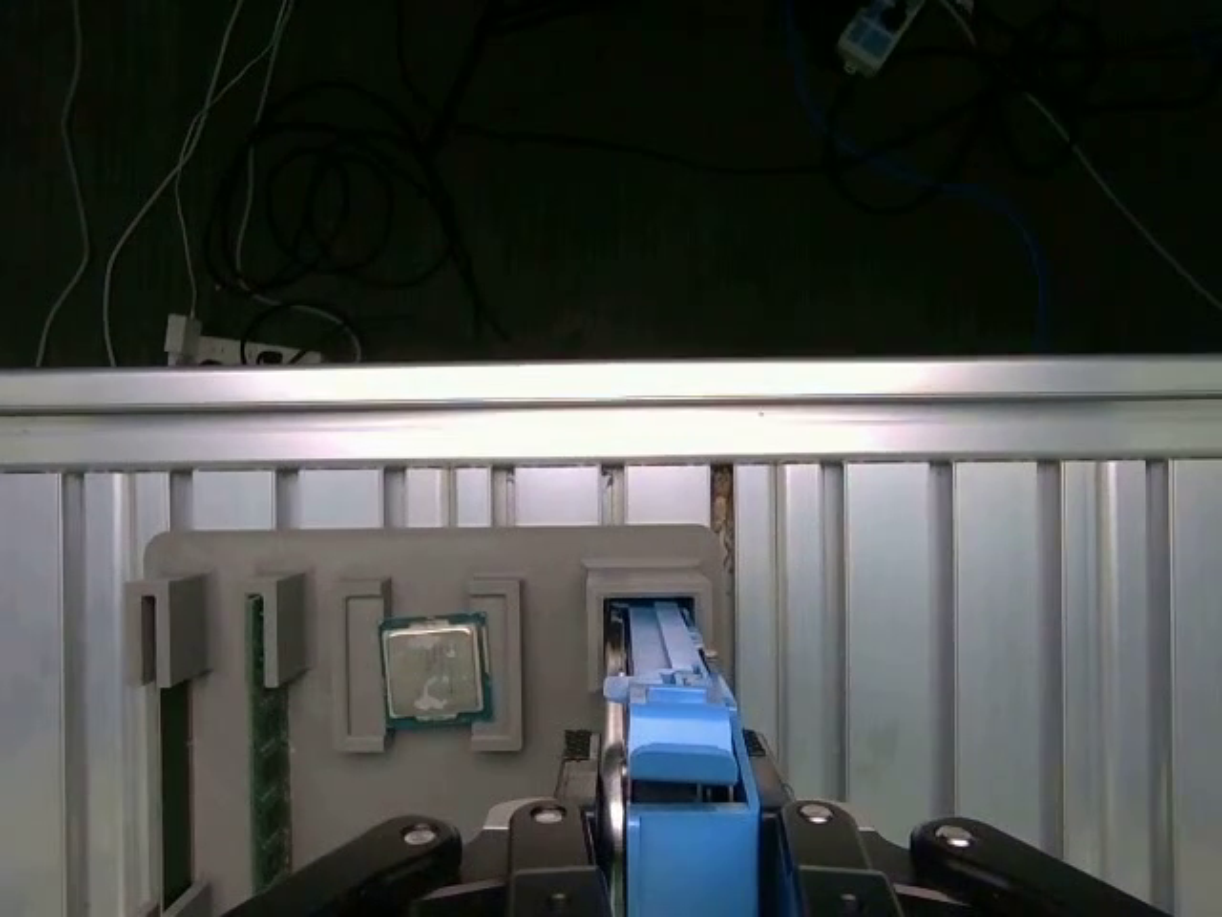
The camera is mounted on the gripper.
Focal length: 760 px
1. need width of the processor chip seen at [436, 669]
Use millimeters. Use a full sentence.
The true width of the processor chip seen at [436, 669] is 37 millimeters.
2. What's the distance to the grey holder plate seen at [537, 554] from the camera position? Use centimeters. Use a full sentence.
The grey holder plate seen at [537, 554] appears at a camera distance of 26.9 centimeters.
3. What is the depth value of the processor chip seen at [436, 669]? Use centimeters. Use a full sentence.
The range from the camera to the processor chip seen at [436, 669] is 25.7 centimeters.
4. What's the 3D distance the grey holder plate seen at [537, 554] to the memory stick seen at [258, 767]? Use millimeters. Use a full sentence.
The direct distance between the grey holder plate seen at [537, 554] and the memory stick seen at [258, 767] works out to 115 millimeters.
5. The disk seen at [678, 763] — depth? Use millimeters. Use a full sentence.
The disk seen at [678, 763] appears at a camera distance of 120 millimeters.
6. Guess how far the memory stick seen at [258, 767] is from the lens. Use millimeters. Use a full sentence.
The range from the camera to the memory stick seen at [258, 767] is 246 millimeters.
